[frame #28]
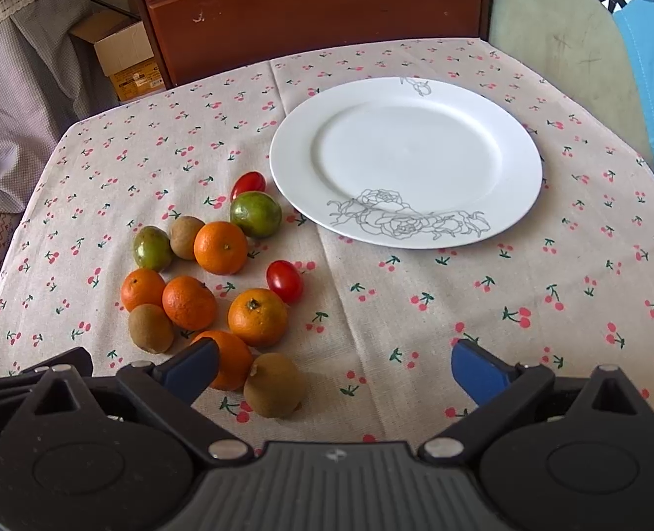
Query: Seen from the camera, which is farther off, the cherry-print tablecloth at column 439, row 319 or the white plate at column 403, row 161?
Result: The white plate.
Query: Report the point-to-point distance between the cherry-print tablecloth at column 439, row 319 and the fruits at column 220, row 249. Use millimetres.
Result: 126 millimetres.
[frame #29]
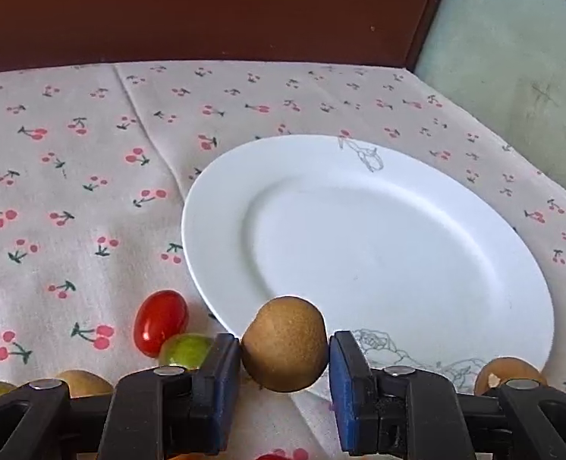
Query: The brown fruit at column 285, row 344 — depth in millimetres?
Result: 143 millimetres.
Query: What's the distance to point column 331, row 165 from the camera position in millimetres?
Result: 346 millimetres.
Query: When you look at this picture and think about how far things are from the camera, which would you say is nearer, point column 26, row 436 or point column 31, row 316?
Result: Point column 26, row 436.
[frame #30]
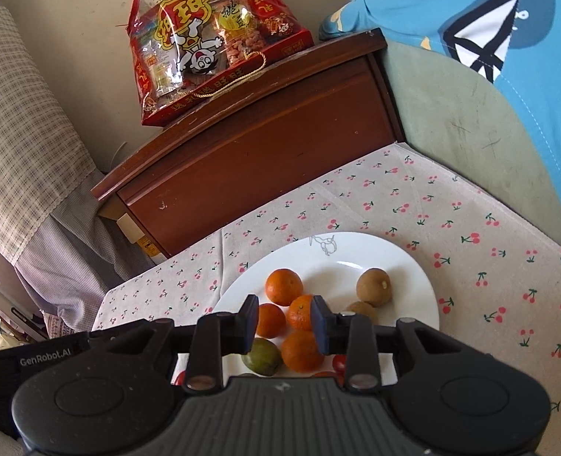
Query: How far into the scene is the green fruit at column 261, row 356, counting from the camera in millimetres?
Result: 182 millimetres.
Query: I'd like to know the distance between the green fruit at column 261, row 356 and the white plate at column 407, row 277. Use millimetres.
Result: 123 millimetres.
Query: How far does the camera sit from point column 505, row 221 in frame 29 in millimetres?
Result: 339 millimetres.
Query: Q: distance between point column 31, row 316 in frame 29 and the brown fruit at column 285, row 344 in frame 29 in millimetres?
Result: 130 millimetres.
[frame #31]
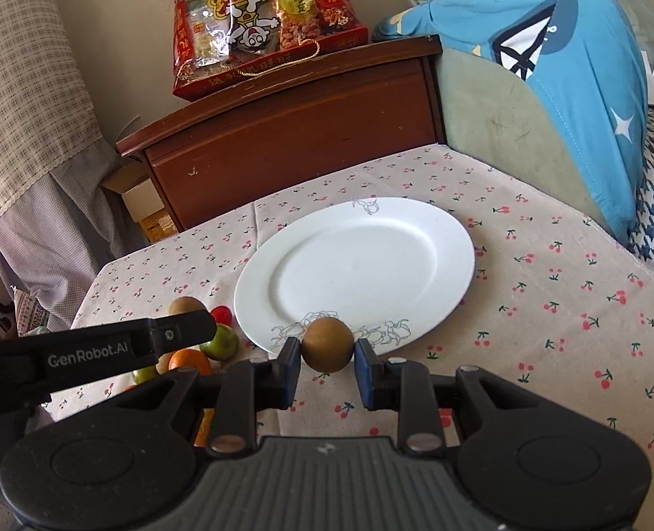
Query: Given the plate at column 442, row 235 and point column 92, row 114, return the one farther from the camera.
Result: Point column 92, row 114.
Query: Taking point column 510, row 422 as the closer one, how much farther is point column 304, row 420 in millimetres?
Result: 128 millimetres.
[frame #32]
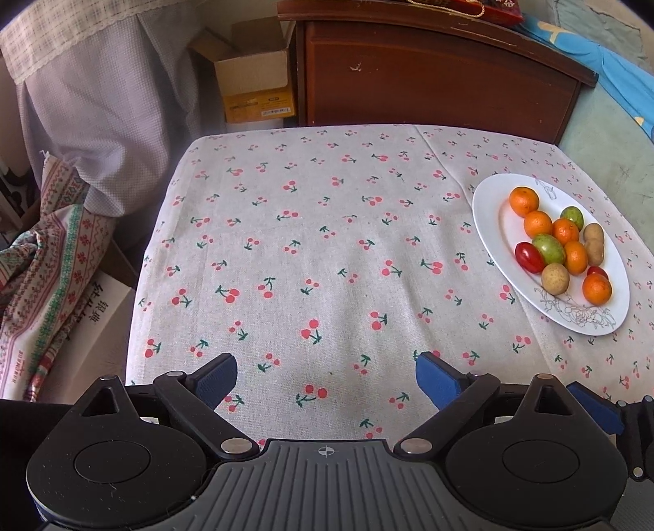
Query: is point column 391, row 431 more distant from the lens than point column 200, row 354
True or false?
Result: False.
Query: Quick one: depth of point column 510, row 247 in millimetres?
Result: 238 millimetres.
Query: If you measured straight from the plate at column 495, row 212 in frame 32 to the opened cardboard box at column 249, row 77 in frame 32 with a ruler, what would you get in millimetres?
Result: 428 millimetres.
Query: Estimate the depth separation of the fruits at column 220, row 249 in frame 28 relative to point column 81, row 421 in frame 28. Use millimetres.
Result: 146 millimetres.
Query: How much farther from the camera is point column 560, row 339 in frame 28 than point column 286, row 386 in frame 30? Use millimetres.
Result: 114 millimetres.
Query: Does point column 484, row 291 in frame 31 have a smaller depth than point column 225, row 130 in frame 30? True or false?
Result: True.
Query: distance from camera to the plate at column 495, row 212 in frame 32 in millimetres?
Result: 260 millimetres.
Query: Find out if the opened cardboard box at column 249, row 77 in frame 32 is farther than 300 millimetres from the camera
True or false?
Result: True.
